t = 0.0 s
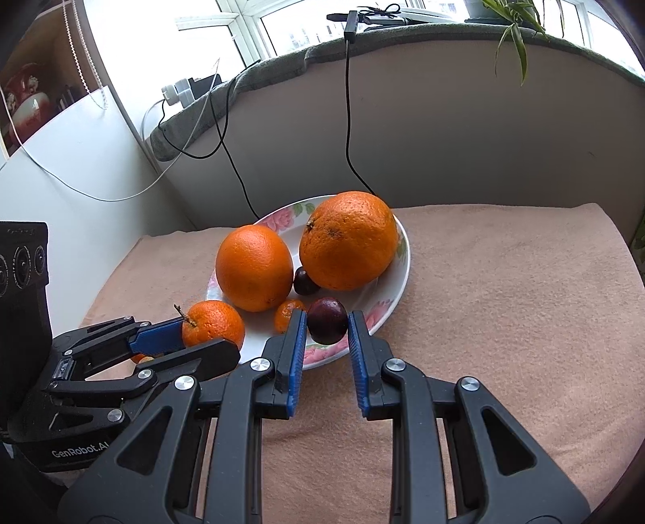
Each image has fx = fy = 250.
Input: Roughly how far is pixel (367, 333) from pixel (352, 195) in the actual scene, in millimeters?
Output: about 96 millimeters
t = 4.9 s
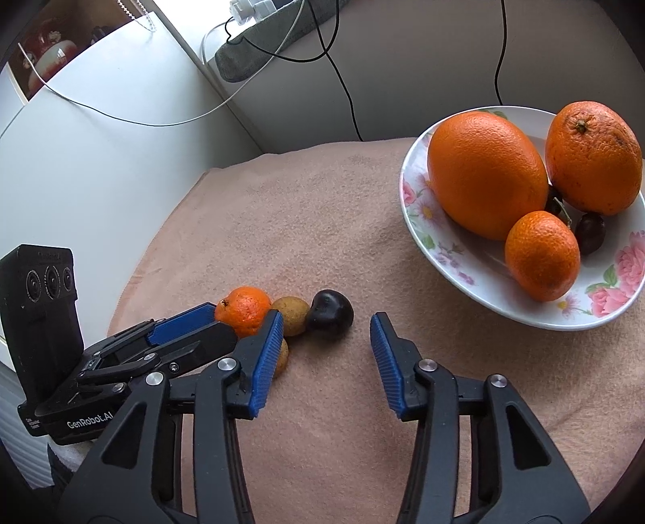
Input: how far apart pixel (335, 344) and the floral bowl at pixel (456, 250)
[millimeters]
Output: about 84 millimeters
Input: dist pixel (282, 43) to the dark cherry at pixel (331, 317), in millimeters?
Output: about 371 millimeters
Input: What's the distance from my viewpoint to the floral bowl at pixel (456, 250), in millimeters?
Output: about 110 millimeters
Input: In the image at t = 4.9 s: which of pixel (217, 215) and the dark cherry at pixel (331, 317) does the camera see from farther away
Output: pixel (217, 215)
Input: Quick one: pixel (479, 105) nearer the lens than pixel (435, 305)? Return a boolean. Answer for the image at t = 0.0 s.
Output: false
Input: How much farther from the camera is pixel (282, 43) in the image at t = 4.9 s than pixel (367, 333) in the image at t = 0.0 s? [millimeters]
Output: 161 millimeters
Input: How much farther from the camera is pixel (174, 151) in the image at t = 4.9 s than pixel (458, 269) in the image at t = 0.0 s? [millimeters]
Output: 188 millimeters
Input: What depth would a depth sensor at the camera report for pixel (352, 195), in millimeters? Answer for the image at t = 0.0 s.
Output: about 161 millimeters
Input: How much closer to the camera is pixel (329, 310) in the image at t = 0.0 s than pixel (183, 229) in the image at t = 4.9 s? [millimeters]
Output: 209 millimeters
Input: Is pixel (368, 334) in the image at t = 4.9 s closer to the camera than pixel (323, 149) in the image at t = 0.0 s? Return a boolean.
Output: true
